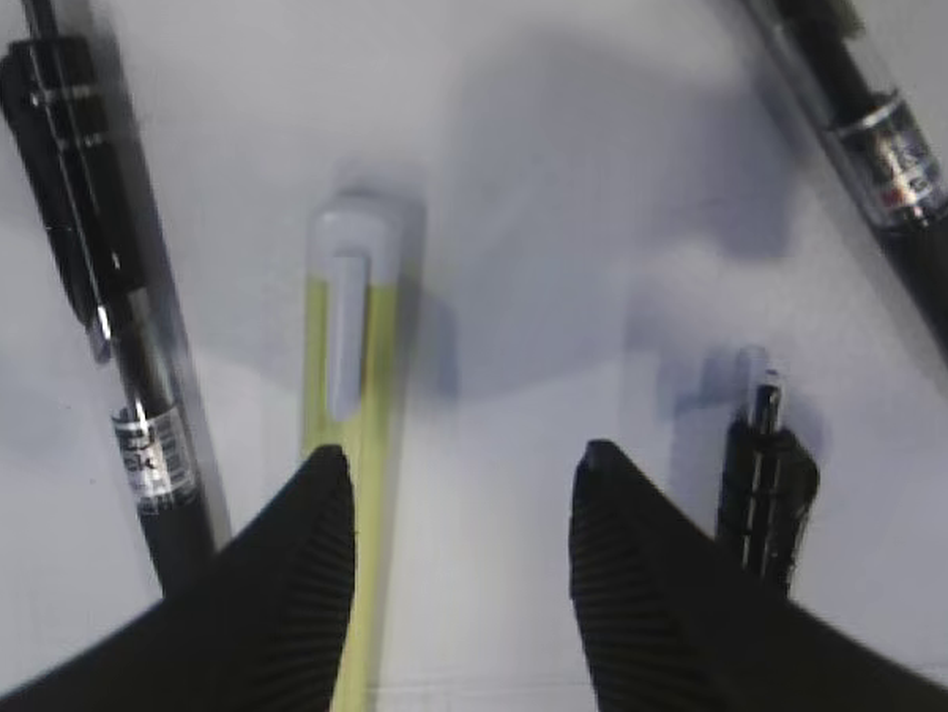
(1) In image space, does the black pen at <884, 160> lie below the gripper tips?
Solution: No.
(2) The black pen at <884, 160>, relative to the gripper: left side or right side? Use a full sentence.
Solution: To line up with the black pen at <884, 160>, the gripper must shift right.
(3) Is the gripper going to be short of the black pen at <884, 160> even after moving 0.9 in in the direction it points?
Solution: no
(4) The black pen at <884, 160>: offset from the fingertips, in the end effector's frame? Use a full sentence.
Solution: Shift 2.5 in to the right, 1.8 in up and 0.4 in forward.
